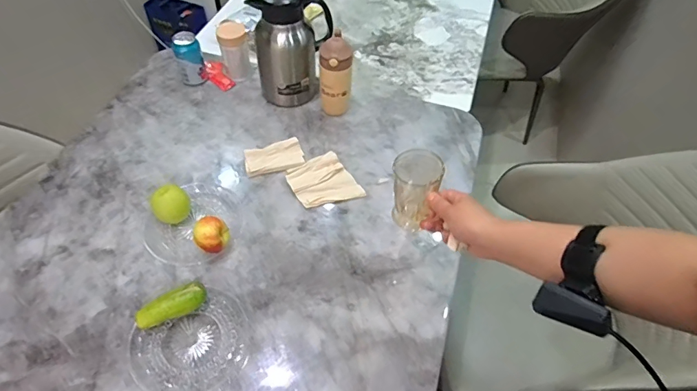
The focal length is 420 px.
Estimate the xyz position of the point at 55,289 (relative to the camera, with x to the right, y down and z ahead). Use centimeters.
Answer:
(-54.1, 17.4, 75.6)

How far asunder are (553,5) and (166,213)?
1.97 metres

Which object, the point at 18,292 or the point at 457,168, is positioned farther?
the point at 457,168

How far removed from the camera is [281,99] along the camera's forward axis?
1082 mm

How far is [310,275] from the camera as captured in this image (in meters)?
0.79

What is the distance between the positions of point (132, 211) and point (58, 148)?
0.32 meters

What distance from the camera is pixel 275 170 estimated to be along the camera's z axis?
0.94 meters

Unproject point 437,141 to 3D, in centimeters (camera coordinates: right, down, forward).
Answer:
(21.4, -12.8, 104.7)

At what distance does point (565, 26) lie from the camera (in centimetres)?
171.5

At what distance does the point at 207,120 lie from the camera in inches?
41.55

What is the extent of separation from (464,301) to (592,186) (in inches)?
17.23

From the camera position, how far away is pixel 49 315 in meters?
0.72

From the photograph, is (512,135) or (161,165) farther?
(512,135)

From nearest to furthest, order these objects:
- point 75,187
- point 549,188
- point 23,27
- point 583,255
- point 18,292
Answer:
point 583,255, point 18,292, point 75,187, point 549,188, point 23,27

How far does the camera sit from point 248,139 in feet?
3.32

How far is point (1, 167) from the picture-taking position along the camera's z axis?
93.3 cm

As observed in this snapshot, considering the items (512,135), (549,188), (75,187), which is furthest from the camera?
(512,135)

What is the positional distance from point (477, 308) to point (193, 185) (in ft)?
2.55

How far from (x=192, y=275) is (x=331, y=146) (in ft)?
1.42

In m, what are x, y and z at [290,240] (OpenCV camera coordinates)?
(-0.117, 0.092, 0.837)

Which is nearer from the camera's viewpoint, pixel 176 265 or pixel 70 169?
pixel 176 265

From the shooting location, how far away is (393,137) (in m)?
1.04

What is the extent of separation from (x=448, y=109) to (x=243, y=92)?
1.739ft
